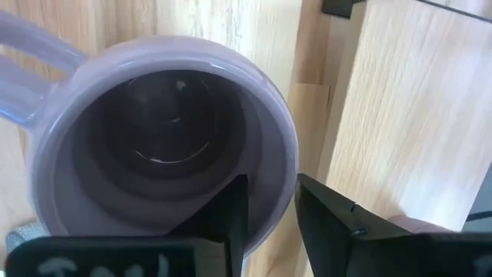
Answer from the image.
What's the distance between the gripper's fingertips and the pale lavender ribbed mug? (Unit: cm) 7.3 cm
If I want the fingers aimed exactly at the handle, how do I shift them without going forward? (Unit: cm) 6.7 cm to the left, then 4.6 cm up
